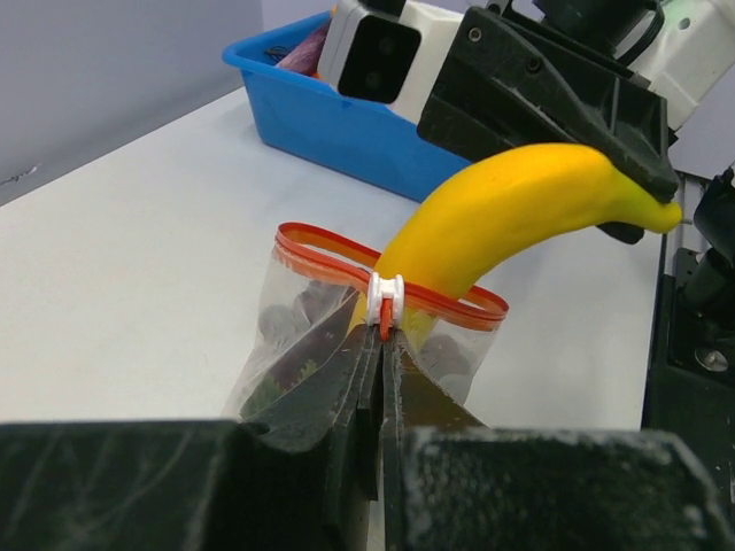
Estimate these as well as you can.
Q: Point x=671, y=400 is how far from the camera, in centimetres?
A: 41.6 centimetres
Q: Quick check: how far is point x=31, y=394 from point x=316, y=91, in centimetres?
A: 40.3 centimetres
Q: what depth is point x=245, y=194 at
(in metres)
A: 0.620 metres
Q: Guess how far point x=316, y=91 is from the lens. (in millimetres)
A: 572 millimetres
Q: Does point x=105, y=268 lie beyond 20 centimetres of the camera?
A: yes
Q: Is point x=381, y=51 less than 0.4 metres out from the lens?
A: yes
